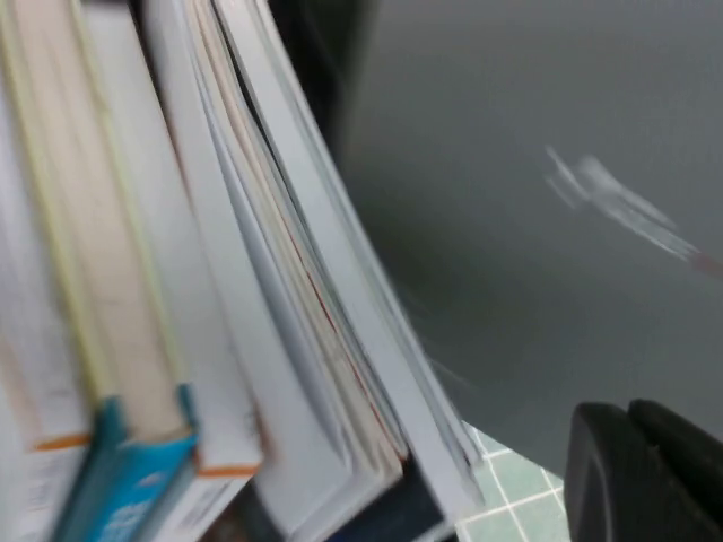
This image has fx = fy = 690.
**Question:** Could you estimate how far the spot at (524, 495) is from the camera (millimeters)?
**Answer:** about 554 millimeters

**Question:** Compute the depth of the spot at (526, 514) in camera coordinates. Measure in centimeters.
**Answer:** about 54.4 centimeters

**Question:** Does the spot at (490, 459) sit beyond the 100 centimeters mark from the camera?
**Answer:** no

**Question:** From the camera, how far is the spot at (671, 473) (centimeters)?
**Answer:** about 9.0 centimeters

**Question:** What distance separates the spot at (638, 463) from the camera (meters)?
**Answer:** about 0.091 meters

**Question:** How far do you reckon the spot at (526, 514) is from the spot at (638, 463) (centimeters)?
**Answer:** about 49.0 centimeters

